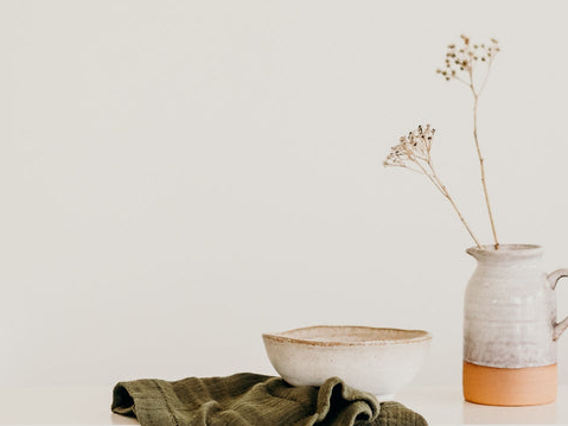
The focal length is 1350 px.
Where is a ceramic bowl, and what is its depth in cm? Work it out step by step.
Position in the image: (349, 356)
Edges: (267, 353), (426, 358)
Size in the image = √((426 − 267)² + (358 − 353)²) = 159 px
Real size ≈ 15.3 cm
Distance from the camera = focal length × real size / size in the image = 1350 × 15.3 / 159 = 129.9 cm
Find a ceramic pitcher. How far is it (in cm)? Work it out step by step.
Position in the image: (514, 325)
Edges: (506, 404), (518, 245)
Size in the image = √((518 − 506)² + (404 − 245)²) = 159 px
Real size ≈ 16.0 cm
Distance from the camera = focal length × real size / size in the image = 1350 × 16.0 / 159 = 135.8 cm
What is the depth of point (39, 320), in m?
1.824
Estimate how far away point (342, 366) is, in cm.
129.1
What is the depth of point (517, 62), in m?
1.796
